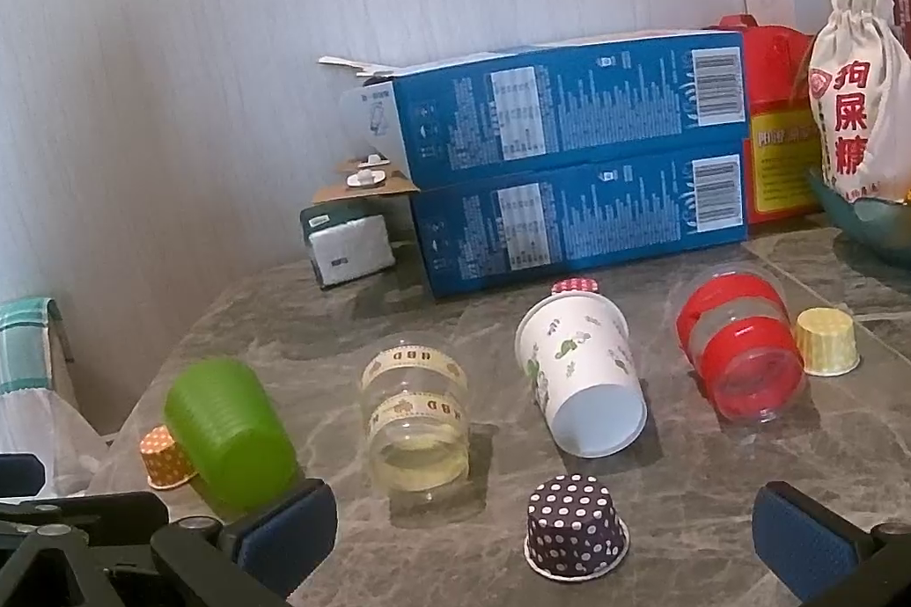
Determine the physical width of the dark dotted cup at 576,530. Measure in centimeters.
Something like 4.7 centimeters.
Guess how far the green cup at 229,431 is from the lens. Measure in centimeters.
The depth is 33.5 centimeters.
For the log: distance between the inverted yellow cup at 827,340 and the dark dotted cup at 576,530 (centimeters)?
About 21.1 centimeters apart.
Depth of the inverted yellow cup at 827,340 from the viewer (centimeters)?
Close to 38.4 centimeters.
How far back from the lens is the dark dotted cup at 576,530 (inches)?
About 10.8 inches.
